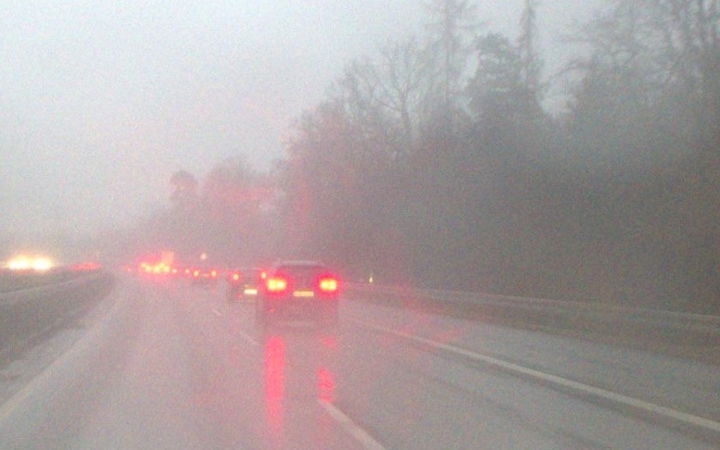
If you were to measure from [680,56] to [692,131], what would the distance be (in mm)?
1322

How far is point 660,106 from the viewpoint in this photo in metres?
28.0

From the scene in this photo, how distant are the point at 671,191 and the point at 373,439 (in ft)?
51.7

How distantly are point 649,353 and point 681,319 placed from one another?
811 mm

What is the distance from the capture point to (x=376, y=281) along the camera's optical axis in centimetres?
7079

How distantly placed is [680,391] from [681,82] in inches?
210

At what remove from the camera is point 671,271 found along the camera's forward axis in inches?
1090

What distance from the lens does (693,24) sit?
2766 cm

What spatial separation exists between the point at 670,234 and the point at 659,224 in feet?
0.84

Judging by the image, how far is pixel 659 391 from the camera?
27745 mm

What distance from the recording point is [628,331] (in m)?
27.9

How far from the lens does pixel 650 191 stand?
27.8 m

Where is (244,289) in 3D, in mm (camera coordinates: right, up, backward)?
(-4687, -2504, -60356)

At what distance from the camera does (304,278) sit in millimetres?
35184

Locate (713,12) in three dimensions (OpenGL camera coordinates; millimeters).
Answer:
(6324, 3624, -27625)

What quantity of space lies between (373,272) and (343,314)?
35.3 metres

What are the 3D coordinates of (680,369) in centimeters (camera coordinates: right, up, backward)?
(579, -252, -2768)

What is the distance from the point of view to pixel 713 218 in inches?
1094
